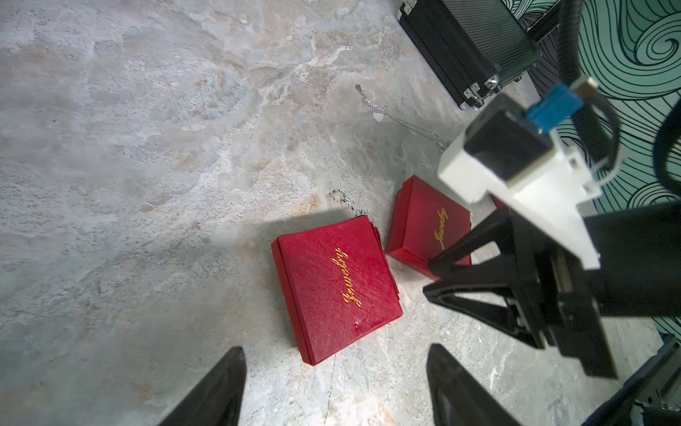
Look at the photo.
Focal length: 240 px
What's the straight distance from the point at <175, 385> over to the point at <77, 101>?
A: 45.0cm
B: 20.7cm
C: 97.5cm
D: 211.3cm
B: 20.7cm
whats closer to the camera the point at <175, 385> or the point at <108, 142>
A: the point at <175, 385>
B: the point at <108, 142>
A: the point at <175, 385>
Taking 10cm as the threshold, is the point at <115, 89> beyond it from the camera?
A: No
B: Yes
B: Yes
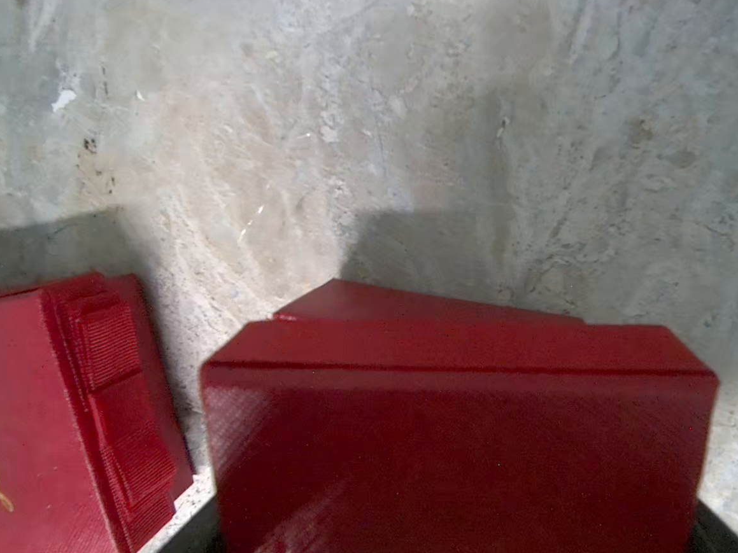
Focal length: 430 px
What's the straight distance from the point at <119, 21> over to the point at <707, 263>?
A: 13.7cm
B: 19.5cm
B: 19.5cm
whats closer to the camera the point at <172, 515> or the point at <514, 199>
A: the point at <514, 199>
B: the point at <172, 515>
A: the point at <514, 199>
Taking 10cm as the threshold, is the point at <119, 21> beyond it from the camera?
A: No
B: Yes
B: Yes
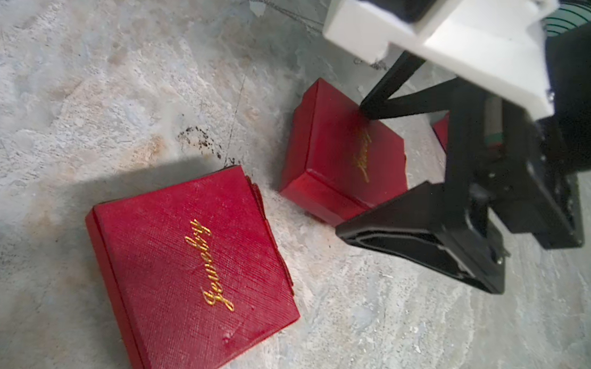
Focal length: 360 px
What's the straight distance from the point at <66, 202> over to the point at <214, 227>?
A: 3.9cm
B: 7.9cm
B: 7.9cm
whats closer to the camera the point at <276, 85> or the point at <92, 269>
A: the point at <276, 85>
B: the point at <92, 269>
B: the point at <92, 269>
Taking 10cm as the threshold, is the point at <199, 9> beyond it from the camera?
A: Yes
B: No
A: Yes
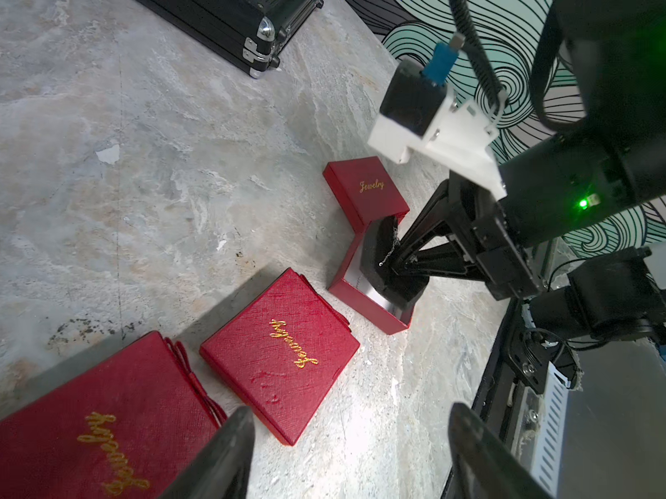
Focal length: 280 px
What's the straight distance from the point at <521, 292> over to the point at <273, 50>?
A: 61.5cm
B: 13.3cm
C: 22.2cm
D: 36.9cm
D: 36.9cm
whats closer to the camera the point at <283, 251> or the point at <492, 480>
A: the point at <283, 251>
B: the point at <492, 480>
B: the point at <492, 480>
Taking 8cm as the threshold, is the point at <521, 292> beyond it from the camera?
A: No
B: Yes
B: Yes
